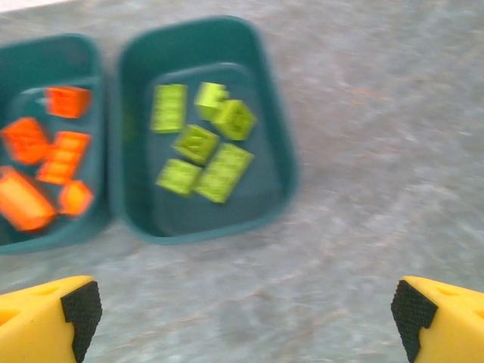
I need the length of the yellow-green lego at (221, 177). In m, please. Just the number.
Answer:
0.065
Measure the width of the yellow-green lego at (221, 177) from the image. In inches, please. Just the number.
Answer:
1.4
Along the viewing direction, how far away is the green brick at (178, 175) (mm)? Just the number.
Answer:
308
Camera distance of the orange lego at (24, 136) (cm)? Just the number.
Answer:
33.9
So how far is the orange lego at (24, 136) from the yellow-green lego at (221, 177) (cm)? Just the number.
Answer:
23.7
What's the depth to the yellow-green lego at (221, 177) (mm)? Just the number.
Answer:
313
